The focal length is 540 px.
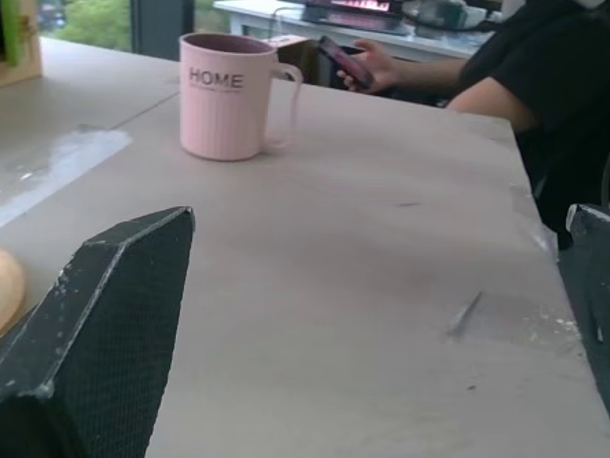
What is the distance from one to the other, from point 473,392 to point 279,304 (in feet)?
0.376

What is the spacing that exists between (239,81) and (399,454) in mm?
313

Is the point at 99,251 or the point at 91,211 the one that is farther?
the point at 91,211

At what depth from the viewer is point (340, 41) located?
126.8cm

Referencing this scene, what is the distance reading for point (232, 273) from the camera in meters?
0.337

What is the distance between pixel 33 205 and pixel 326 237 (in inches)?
8.07

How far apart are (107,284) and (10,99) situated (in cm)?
57.9

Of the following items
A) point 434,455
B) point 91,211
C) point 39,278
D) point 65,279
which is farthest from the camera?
point 91,211

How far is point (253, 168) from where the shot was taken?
0.474m

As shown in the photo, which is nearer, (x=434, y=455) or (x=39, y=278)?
(x=434, y=455)

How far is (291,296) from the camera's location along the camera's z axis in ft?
1.065

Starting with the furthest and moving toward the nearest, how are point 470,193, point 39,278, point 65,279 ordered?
point 470,193
point 39,278
point 65,279

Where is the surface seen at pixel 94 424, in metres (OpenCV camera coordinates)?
(-0.024, 0.023, 0.066)

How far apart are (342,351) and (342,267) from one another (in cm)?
7.7

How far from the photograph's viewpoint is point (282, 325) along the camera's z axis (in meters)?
0.302

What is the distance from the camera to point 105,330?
68mm

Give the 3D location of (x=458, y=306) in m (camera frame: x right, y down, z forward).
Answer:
(0.094, 0.047, 0.332)

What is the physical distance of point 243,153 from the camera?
0.483 metres

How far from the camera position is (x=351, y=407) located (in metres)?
0.258

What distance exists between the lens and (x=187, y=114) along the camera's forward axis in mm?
471

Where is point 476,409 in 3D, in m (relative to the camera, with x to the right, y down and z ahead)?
(0.083, 0.088, 0.265)
